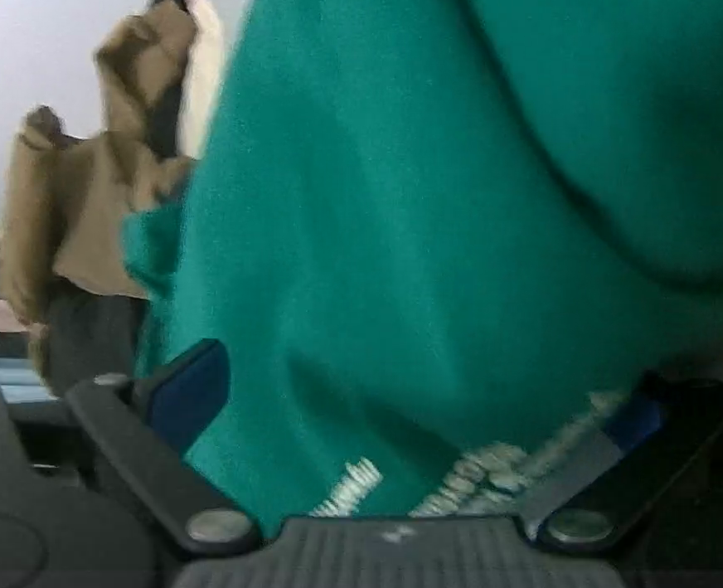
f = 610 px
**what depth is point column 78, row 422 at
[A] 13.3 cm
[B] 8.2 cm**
B

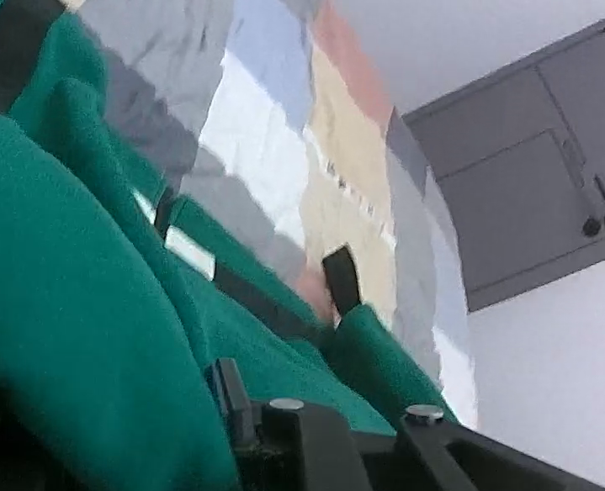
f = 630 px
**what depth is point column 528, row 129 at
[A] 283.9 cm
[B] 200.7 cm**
B

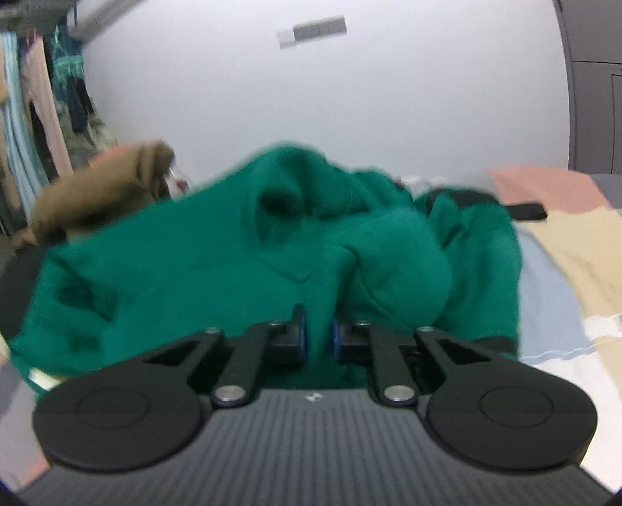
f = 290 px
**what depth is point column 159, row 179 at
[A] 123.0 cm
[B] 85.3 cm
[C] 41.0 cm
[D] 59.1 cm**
C

